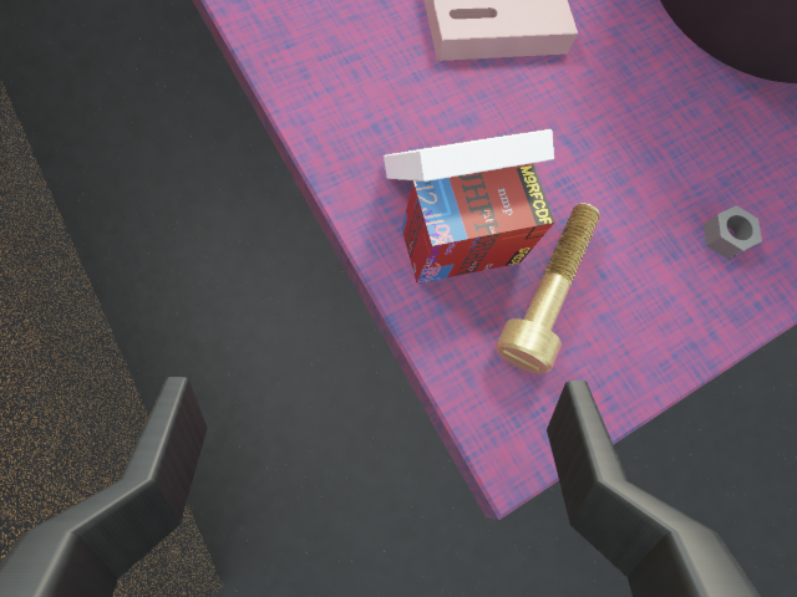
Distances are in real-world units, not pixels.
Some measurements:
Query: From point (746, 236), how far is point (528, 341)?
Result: 16.7 centimeters
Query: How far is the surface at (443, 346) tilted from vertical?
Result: 90°
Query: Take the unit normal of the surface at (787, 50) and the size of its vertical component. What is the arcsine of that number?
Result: 18°
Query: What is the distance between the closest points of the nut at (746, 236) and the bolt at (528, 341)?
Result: 7.5 centimeters
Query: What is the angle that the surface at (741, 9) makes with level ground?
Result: 72°
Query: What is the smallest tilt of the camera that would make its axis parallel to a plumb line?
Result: 19°
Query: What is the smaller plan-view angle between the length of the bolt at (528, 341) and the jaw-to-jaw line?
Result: 63°
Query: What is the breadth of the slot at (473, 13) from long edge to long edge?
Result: 0.8 centimeters
